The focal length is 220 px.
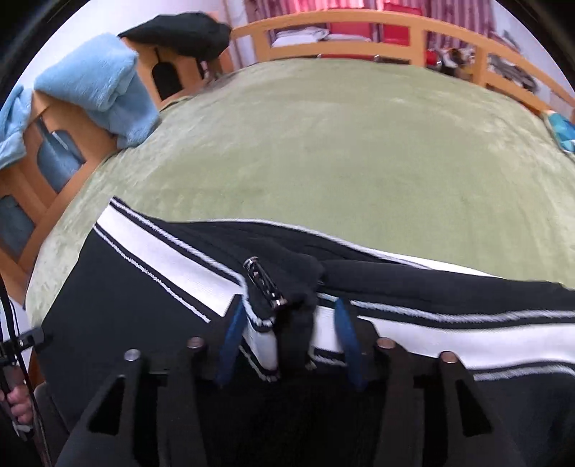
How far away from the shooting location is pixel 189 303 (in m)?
0.130

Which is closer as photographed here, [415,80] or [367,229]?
[367,229]

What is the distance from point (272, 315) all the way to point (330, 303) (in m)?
0.034

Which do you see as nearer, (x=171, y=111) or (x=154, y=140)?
(x=154, y=140)

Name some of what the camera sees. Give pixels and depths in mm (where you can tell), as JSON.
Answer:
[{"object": "pants", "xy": [280, 287], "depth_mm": 117}, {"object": "wooden bed rail", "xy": [359, 32]}]

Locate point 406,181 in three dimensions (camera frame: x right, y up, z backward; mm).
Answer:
(124, 70, -211)

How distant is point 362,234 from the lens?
0.181 m

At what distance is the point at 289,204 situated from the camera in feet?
0.706

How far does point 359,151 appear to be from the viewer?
0.255 m

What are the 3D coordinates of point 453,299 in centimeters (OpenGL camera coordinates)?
(9.8, -3.3, -10.7)

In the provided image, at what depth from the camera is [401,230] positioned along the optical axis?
17.6 cm

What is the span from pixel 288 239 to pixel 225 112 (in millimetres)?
451

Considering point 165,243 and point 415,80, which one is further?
point 415,80

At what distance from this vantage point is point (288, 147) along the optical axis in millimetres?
284

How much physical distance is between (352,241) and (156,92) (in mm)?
893

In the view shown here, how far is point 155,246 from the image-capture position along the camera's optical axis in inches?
5.88

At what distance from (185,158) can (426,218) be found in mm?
364

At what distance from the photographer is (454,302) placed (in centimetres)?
10.6
